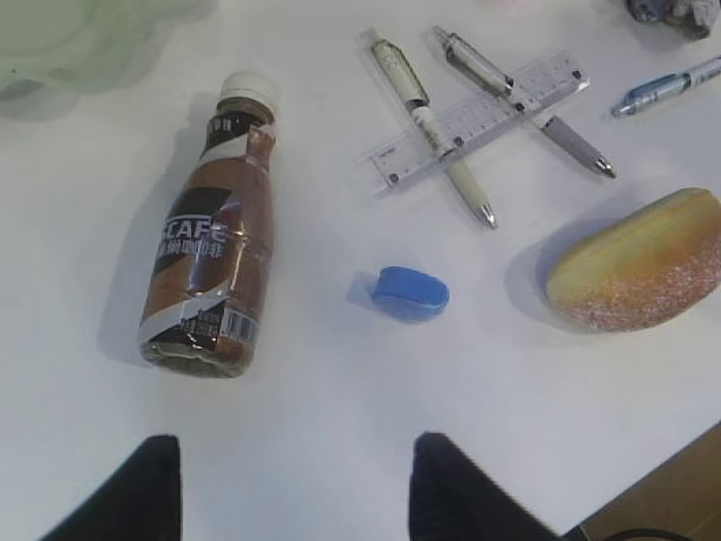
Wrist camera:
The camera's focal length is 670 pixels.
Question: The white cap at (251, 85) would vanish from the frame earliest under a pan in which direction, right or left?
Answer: right

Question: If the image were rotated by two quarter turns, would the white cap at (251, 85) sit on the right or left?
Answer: right

